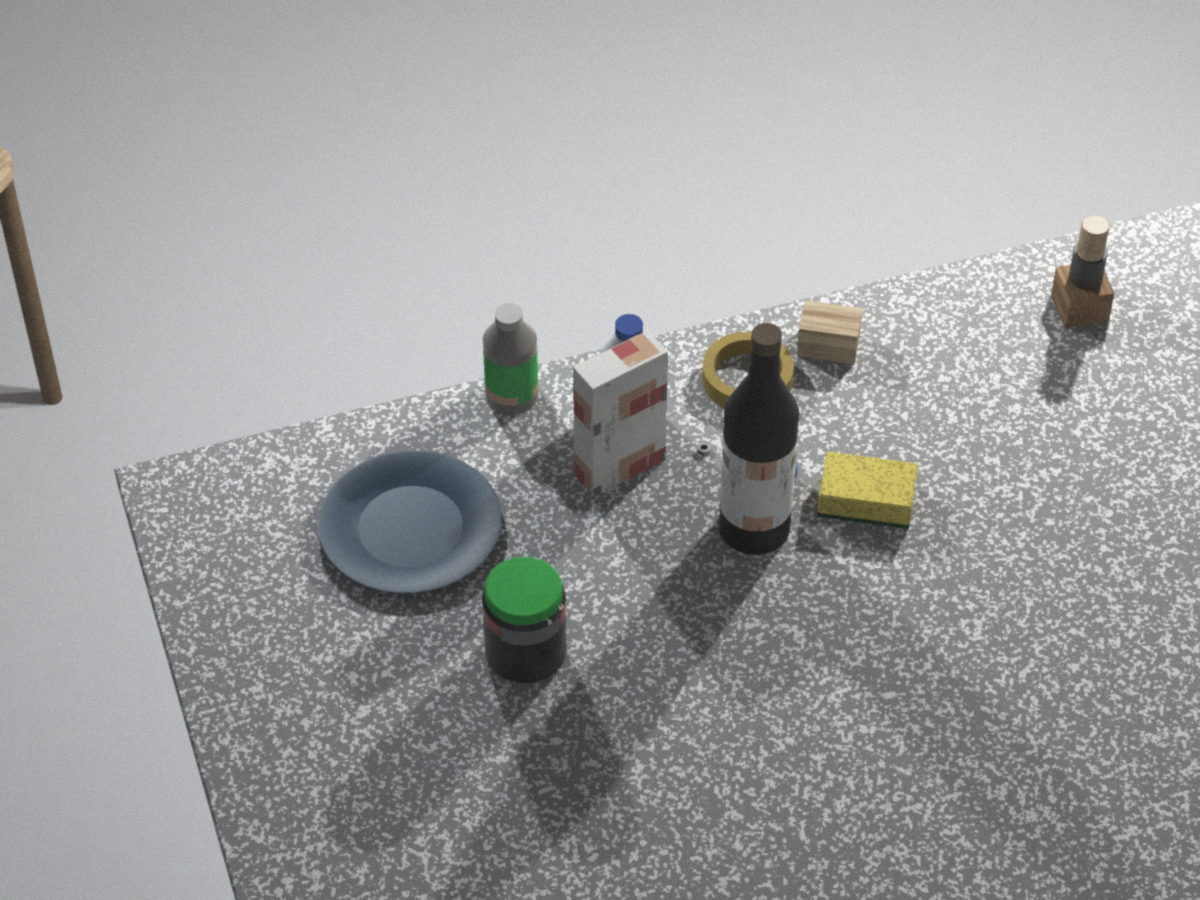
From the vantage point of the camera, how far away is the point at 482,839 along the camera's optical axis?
2679 millimetres

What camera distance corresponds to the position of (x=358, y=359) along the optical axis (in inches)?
155.90

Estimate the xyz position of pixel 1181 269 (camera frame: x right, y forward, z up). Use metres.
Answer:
(0.670, 3.177, 0.208)

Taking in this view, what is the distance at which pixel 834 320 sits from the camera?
3065 mm

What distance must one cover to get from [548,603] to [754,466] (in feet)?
0.846

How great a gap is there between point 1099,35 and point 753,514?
183.2 cm

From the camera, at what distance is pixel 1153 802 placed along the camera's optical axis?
8.874 ft

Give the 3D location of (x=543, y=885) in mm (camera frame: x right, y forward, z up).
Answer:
(-54, 2646, -418)

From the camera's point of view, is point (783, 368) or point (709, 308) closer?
point (783, 368)

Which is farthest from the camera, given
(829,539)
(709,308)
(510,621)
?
(709,308)

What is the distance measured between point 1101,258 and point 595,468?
24.52 inches

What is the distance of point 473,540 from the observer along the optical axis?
2.907 meters

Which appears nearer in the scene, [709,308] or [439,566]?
[439,566]

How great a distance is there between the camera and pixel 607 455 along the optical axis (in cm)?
292.1

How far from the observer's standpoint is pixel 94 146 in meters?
4.250

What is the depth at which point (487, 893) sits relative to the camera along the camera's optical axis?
264.0 centimetres

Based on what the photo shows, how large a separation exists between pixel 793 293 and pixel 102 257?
102.5 centimetres

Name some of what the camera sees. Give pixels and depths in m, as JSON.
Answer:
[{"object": "sponge", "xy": [867, 490], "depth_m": 2.916}, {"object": "block", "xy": [1081, 301], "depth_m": 3.087}]
